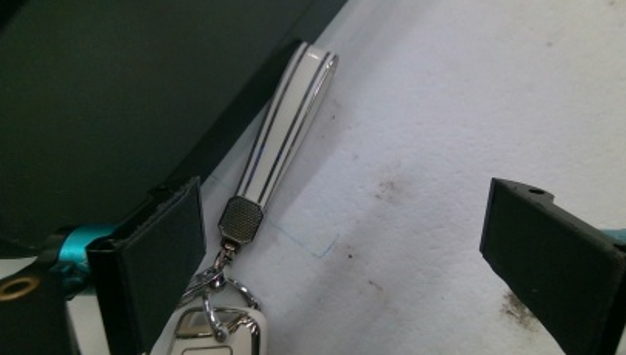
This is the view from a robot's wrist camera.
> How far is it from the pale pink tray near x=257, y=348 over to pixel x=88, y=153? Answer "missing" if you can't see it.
missing
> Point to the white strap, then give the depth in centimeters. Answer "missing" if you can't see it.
x=287, y=122, 13.8 cm
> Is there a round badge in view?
no
